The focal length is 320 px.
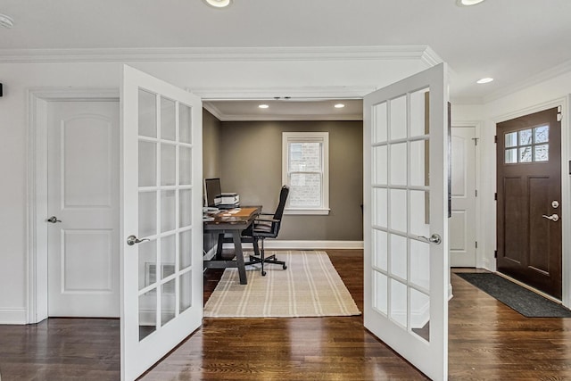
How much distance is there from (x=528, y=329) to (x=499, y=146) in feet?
7.72

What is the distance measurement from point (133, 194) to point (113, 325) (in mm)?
1422

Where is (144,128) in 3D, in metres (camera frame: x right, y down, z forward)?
(-0.89, -0.39, 2.00)

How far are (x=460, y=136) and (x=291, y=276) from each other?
2.92 metres

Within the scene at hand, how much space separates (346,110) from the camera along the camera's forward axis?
16.5 feet

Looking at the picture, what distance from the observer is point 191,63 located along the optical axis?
8.70 ft

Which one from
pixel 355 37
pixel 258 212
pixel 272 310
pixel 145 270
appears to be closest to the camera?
pixel 145 270

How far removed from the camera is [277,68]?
2.64m

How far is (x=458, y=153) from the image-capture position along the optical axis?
429 centimetres

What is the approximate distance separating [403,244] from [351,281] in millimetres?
1617

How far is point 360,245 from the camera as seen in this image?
555 centimetres

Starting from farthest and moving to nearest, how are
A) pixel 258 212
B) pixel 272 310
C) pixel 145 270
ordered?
pixel 258 212, pixel 272 310, pixel 145 270

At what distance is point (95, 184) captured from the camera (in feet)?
8.95

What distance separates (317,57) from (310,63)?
0.24ft

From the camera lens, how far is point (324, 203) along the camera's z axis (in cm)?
562

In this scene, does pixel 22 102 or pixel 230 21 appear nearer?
pixel 230 21

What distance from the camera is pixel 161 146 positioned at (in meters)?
2.14

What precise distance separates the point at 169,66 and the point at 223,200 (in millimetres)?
2324

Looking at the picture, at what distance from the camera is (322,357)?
2.17 metres

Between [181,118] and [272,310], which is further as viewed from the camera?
[272,310]

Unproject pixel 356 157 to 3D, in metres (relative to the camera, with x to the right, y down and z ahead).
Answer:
(1.24, -0.58, 5.57)

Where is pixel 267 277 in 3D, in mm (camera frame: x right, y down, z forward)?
(-226, 1072, 3947)

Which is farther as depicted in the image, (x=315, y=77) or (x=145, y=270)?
(x=315, y=77)
